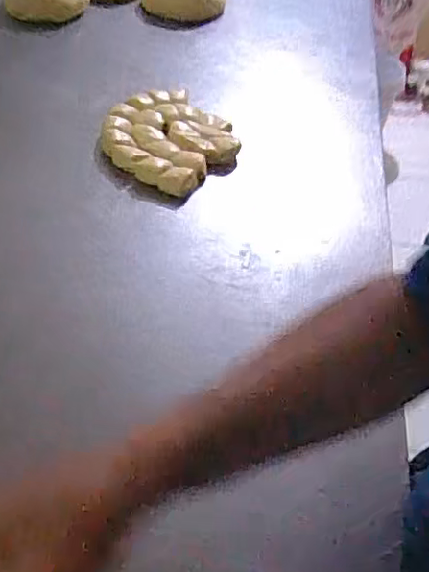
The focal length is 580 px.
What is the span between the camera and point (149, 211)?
2.423 ft

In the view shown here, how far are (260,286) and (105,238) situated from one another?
0.190 m

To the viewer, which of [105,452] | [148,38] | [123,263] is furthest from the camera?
[148,38]

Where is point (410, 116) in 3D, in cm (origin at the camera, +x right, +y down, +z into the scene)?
(77.7, -68.0, 242.5)

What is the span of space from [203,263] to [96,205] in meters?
0.158

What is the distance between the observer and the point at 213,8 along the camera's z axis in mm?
1326

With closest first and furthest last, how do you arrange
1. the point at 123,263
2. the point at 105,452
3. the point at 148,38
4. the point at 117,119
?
the point at 105,452 < the point at 123,263 < the point at 117,119 < the point at 148,38

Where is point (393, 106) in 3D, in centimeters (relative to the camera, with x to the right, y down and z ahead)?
(70.8, -71.9, 240.8)

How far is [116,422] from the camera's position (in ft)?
1.971

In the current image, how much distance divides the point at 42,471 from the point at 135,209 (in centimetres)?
33.2

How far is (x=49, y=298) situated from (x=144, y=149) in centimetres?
28.7

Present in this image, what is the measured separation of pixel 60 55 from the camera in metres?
1.157

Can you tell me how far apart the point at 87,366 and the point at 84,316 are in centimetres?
5.4

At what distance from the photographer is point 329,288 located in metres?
0.672

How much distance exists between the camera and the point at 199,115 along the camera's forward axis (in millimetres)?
864

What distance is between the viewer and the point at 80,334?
619mm

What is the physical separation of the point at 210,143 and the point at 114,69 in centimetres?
48.5

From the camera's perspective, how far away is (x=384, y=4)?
2143 mm

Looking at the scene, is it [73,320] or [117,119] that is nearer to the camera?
[73,320]

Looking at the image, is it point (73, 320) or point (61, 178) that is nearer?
point (73, 320)

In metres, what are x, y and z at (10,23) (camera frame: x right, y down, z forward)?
(-0.403, -0.513, 1.117)

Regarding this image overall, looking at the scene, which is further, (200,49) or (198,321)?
(200,49)

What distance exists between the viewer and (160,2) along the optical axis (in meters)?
1.278
